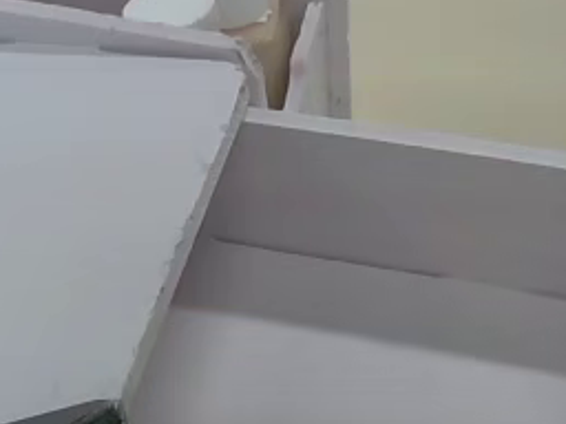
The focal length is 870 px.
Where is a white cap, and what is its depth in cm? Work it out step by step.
Pixel: (180, 3)
Opposite edges: (132, 0), (216, 6)
Apparent span = sqrt((216 - 132)**2 + (6 - 0)**2) = 84 px
Real span ~ 2.1 cm
Depth = focal length * real span / apparent span = 870 * 2.1 / 84 = 21.8 cm
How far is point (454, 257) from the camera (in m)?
0.20
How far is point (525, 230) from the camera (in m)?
0.19
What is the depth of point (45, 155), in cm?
17.1
